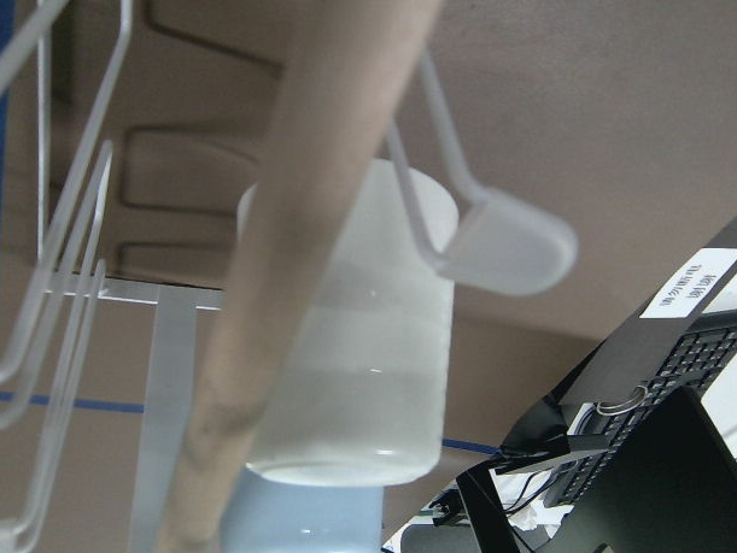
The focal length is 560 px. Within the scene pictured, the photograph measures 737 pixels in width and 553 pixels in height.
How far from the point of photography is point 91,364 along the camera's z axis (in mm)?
337

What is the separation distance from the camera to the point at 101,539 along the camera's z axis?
50.1cm

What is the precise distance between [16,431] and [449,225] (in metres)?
0.349

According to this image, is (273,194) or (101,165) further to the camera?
(101,165)

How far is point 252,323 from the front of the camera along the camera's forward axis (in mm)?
82

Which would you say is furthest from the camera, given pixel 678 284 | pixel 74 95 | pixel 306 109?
pixel 678 284

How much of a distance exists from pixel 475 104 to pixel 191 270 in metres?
0.170

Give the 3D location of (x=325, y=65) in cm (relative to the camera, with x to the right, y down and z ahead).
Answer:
(-0.4, -2.1, 5.7)

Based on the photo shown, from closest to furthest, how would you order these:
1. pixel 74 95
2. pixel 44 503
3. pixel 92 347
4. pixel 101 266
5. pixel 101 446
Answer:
pixel 44 503 → pixel 74 95 → pixel 101 266 → pixel 92 347 → pixel 101 446

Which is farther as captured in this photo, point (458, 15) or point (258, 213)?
point (458, 15)

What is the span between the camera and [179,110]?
236mm

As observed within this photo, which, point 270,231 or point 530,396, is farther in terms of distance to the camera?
point 530,396

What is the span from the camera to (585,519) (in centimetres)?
56.0

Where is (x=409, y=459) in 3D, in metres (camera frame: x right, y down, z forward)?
(0.011, 0.048, 0.146)

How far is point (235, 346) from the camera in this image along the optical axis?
0.086 metres

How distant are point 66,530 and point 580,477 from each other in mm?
670

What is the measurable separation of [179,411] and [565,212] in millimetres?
233

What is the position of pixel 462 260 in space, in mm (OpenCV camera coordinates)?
(19, -3, 111)

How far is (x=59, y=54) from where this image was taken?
212mm

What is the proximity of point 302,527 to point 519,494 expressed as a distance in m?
0.749

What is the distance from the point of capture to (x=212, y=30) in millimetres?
216

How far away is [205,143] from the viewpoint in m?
0.250

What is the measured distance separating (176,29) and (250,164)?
0.066 metres
